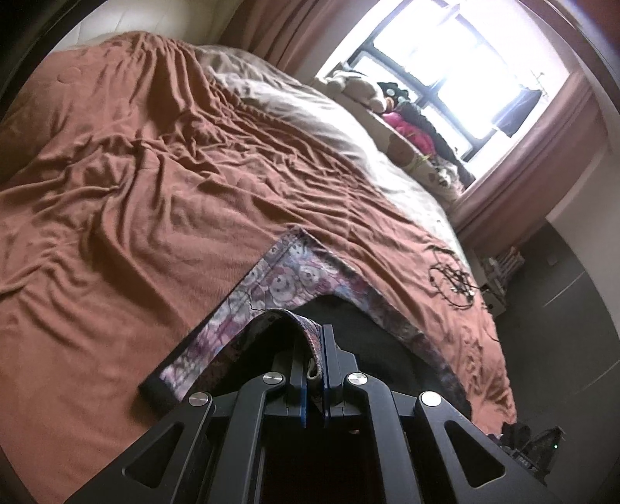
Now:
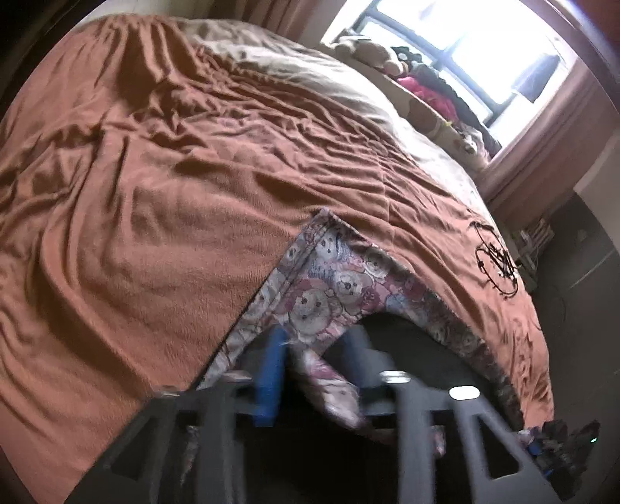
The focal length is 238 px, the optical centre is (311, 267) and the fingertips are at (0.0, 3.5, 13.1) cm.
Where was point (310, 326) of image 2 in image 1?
[281, 296]
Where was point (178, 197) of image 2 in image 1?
[202, 207]
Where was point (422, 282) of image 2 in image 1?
[366, 280]
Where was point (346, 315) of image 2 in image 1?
[306, 293]
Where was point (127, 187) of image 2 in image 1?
[167, 194]
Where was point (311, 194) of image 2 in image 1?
[289, 214]
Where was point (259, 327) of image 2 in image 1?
[250, 291]
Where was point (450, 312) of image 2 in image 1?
[389, 304]
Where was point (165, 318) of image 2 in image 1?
[191, 278]
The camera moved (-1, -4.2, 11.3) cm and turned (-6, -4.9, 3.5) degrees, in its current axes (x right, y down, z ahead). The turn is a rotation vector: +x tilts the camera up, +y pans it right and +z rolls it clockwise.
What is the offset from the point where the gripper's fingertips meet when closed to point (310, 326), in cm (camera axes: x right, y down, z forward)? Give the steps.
Same point in image 1: (281, 296)
Lens distortion: small
With the camera's turn undone = (281, 296) rotated by (6, 4.9, -3.5) degrees = (303, 272)
Shift in y = 272 - 326 = -54 px
Pixels from centre = 272 - 267 = 5 px
Depth = (focal length * move down - pixels from centre * move ahead) / shift = (238 * (-4.2) - 5 * 11.3) / (-54) = (-999.6 - 56.5) / (-54) = -1056.1 / (-54) = 19.6 cm
Right of the camera = (x - centre x) * depth / focal length = (310 - 311) * 19.6 / 238 = -0.1 cm
Down from the camera = (y - centre y) * depth / focal length = (326 - 267) * 19.6 / 238 = 4.9 cm
Offset = (right, down, depth) - fingertips = (-0.1, 4.9, 19.6) - (0.0, 3.5, 13.1) = (-0.1, 1.4, 6.5) cm
Between the fingers? no
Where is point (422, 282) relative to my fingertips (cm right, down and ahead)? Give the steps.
Same point in image 1: (366, 280)
Lens distortion: too large to triangulate
Estimated depth ≈ 26.3 cm
Right of the camera ≈ 13.3 cm
Down from the camera ≈ 1.8 cm
Offset = (right, down, depth) - fingertips = (13.3, 1.8, 26.3) - (0.0, 3.5, 13.1) = (13.3, -1.7, 13.2) cm
Between the fingers? no
